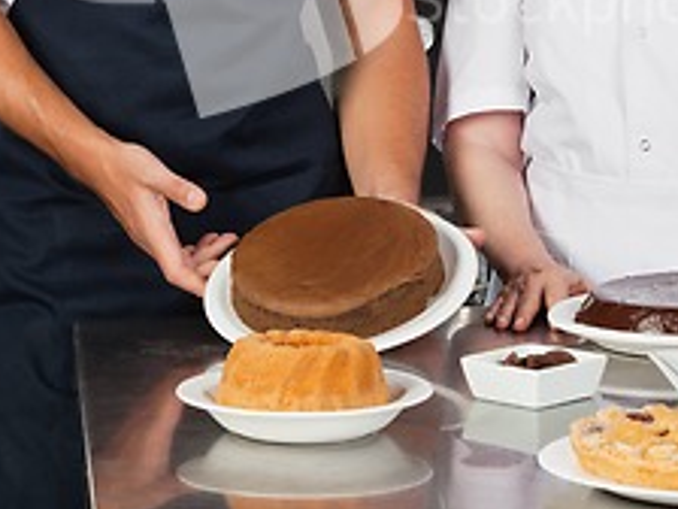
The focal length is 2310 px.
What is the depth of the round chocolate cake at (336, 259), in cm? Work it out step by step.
Opposite edges: (231, 267), (444, 268)
True size: about 16.3 cm
Size in the image = sqrt((444 - 231)^2 + (268 - 267)^2) = 213 px
Distance from the camera = focal length * true size / size in the image = 2310 * 16.3 / 213 = 176.8 cm
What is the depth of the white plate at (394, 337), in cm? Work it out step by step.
Opposite edges: (207, 322), (479, 261)
True size: about 21.9 cm
Size in the image = sqrt((479 - 207)^2 + (322 - 261)^2) = 279 px
Distance from the camera = focal length * true size / size in the image = 2310 * 21.9 / 279 = 181.3 cm
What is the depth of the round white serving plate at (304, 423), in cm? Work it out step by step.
Opposite edges: (175, 391), (432, 396)
True size: about 16.6 cm
Size in the image = sqrt((432 - 175)^2 + (396 - 391)^2) = 257 px
Distance from the camera = focal length * true size / size in the image = 2310 * 16.6 / 257 = 149.2 cm
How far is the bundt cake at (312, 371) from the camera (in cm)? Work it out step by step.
Opposite edges: (220, 374), (385, 374)
True size: about 10.7 cm
Size in the image = 385 - 220 = 165 px
Distance from the camera = focal length * true size / size in the image = 2310 * 10.7 / 165 = 149.8 cm
